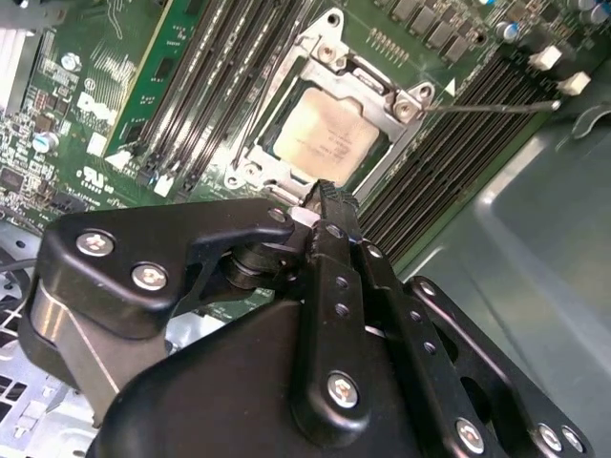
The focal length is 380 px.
Q: I want to know how far the thin locking lever at (496, 107) is from the camera. I need it in inches. Tell me briefly.
A: It's roughly 7.4 in from the lens.
